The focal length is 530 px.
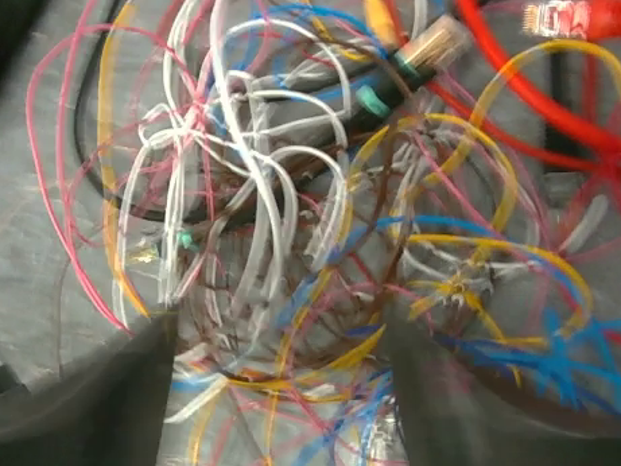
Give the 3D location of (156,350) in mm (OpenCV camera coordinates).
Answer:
(-37, 28, 124)

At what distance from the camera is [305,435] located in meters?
0.233

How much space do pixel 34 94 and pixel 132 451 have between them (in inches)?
15.79

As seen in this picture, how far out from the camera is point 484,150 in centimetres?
21.1

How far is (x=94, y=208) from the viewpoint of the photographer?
0.348m

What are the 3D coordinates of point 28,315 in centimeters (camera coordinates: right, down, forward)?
(-20.2, 5.9, 36.6)

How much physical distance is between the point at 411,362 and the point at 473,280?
0.091 metres

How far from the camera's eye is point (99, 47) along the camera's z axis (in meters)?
0.381

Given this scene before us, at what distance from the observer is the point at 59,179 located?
37.7 cm

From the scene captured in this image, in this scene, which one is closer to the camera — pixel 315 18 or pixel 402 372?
pixel 402 372

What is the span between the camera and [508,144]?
20.4 cm

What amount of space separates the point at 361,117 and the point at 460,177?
46 millimetres

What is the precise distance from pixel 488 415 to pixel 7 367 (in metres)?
0.388

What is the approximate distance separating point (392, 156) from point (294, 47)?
103 mm

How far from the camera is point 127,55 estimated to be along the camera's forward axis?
1.185 ft

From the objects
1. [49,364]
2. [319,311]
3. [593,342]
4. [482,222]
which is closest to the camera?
[593,342]

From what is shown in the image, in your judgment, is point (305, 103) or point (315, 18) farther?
point (315, 18)

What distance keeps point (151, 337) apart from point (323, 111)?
0.142 metres

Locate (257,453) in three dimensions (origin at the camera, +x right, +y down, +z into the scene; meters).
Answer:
(-0.025, 0.104, 0.244)

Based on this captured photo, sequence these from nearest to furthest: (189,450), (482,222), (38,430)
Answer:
(38,430)
(482,222)
(189,450)

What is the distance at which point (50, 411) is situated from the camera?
0.075 meters

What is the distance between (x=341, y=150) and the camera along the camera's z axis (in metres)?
0.216
